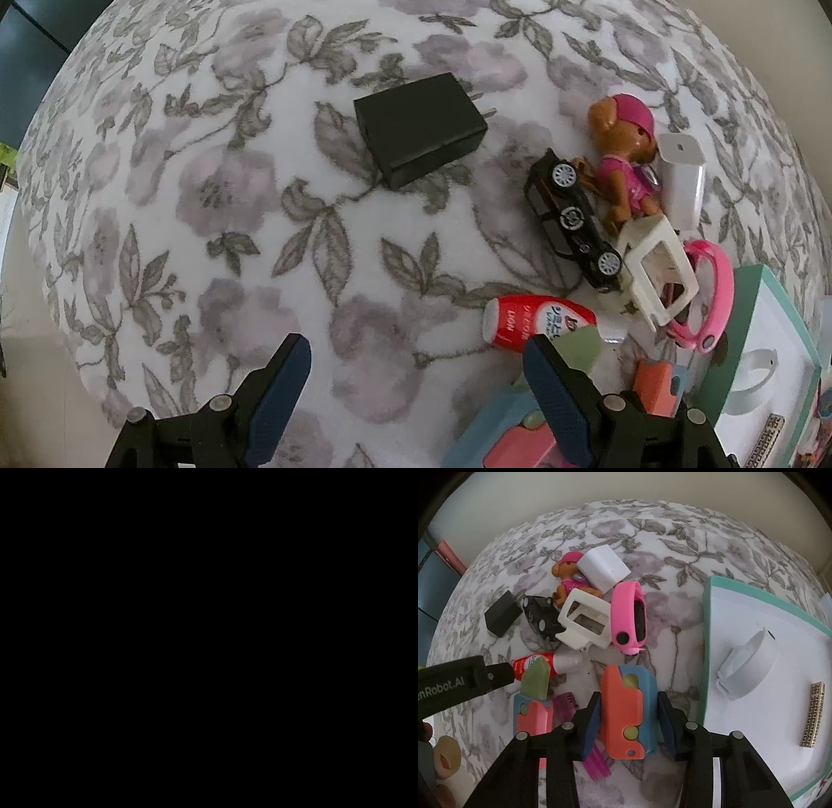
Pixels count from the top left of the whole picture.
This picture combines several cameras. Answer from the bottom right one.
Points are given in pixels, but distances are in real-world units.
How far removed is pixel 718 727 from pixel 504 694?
0.221 m

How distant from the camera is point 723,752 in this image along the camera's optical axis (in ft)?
0.198

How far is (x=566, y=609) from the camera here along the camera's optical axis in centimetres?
12.5

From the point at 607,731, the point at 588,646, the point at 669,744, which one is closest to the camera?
the point at 669,744

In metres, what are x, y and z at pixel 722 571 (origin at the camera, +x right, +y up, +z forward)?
(0.118, 0.102, 0.154)

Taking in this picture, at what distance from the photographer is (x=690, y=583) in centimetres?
15.3

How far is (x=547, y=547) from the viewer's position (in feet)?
0.684

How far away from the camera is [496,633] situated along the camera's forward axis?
0.155 meters

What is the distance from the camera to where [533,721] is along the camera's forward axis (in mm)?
103

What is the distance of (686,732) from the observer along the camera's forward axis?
0.071 m

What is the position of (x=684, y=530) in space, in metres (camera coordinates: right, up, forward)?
(0.085, 0.185, 0.174)

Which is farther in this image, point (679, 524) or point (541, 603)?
point (679, 524)

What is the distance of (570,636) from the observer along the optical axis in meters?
0.122

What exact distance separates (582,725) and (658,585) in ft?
0.488

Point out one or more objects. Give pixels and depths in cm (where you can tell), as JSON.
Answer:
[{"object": "white box", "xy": [603, 569], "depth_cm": 12.6}, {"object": "gold patterned bar", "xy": [813, 713]}, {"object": "purple stick", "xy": [596, 763], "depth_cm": 10.5}, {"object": "pink band", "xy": [629, 618]}, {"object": "white ring holder", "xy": [749, 663]}, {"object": "black box", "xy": [502, 617], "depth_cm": 15.0}]

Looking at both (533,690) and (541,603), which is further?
(541,603)

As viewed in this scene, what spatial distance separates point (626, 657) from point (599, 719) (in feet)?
0.189

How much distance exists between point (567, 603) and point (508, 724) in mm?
148
